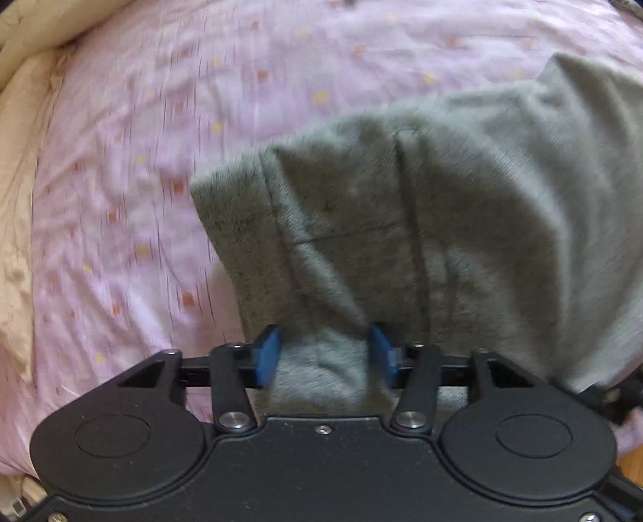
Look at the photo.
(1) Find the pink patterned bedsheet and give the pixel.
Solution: (141, 161)
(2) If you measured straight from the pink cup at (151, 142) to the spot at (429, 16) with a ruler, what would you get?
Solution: I can't find the pink cup in this picture.
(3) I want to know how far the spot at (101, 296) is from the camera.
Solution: 20.5 cm.
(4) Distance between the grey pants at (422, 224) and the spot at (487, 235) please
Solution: 3.3 cm.
